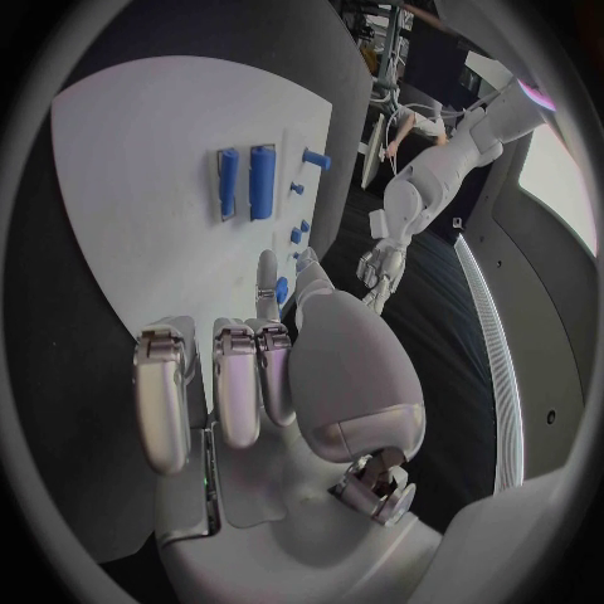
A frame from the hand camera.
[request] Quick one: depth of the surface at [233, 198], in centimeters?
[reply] 14.4 centimeters
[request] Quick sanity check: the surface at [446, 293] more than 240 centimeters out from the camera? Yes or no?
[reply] no
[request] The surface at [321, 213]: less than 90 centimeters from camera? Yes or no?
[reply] yes
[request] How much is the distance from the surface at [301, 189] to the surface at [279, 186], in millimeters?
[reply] 35 millimeters
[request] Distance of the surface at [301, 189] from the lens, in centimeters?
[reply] 23.5 centimeters
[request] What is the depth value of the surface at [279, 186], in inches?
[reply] 8.7 inches
